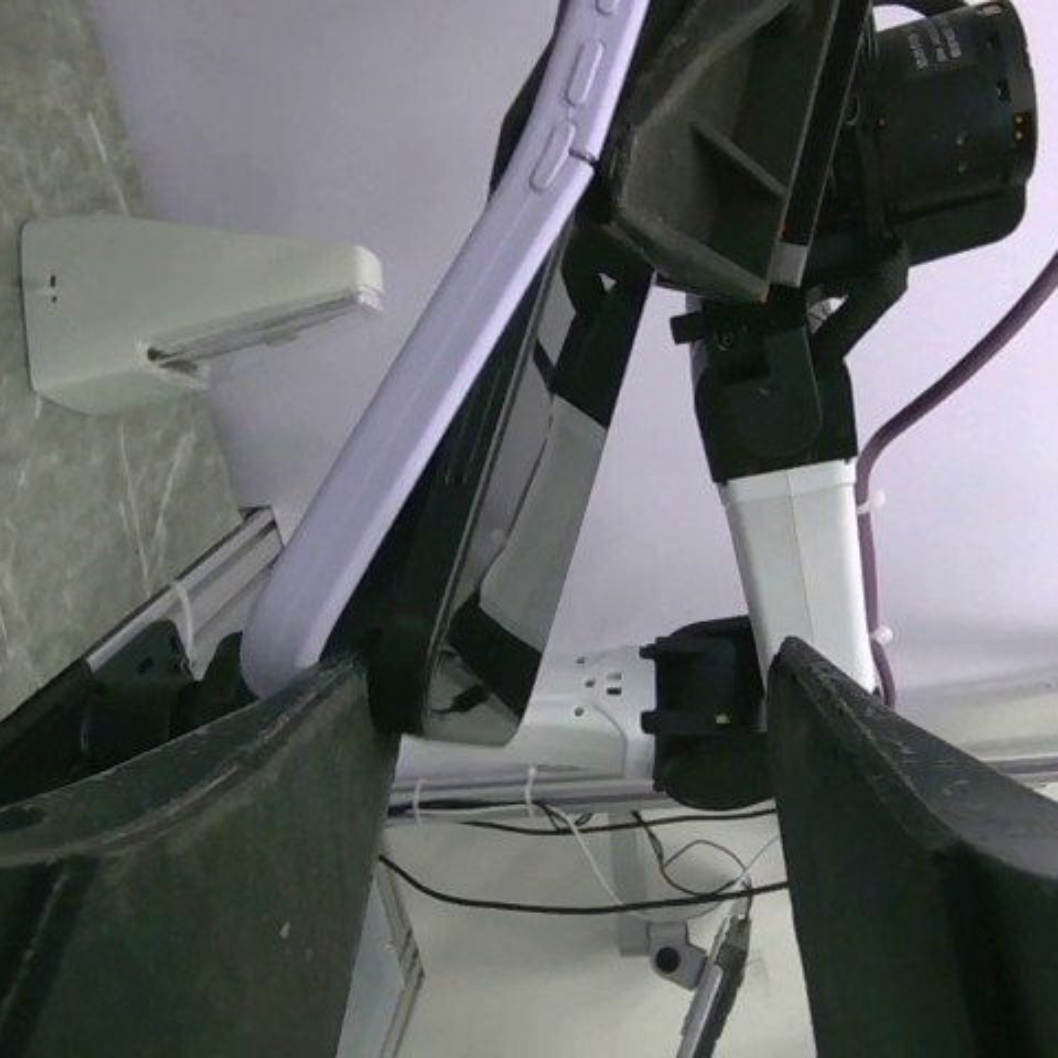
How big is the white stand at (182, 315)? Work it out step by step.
Real size ≈ 18.7 cm
Endpoints: (25, 315), (349, 315)
Size in pixels = 349 - 25 = 324 px
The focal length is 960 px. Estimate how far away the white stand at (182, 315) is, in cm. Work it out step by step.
Distance = focal length · real size / size in pixels = 960 · 18.7 / 324 = 55.4 cm
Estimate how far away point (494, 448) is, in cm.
14.6
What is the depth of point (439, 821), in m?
0.893
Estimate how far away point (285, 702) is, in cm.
10.8
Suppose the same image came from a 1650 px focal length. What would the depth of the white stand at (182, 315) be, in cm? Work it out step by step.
Distance = focal length · real size / size in pixels = 1650 · 18.7 / 324 = 95.2 cm
